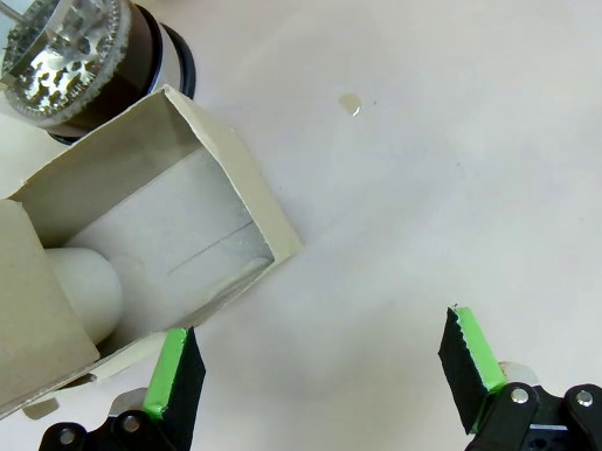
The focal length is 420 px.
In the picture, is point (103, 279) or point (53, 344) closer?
point (53, 344)

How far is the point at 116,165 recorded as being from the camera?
20.4 centimetres

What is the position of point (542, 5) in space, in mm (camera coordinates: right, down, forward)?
(163, -148, 225)

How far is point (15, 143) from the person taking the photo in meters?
0.270

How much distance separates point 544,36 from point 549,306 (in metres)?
0.171

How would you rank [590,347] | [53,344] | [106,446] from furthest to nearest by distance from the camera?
1. [590,347]
2. [53,344]
3. [106,446]

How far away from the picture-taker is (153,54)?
0.697 feet

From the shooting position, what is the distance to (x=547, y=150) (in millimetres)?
224

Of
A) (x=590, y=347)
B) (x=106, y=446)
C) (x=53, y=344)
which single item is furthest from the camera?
(x=590, y=347)

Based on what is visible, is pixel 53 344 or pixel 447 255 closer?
pixel 53 344

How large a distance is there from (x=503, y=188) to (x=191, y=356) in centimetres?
19.4

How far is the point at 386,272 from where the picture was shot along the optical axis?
23.4cm

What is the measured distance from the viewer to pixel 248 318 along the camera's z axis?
24.3 cm

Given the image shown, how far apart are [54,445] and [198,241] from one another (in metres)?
0.176

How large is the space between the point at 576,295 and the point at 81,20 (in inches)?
11.85

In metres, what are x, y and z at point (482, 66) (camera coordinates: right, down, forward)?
(0.111, -0.097, 0.231)

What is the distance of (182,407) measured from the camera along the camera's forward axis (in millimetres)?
106

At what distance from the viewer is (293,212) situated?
0.794 ft

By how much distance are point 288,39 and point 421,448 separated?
265mm

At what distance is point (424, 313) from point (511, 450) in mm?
161

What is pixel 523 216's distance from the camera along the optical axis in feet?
0.738

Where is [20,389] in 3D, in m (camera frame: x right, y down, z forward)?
(-0.092, 0.054, 0.110)
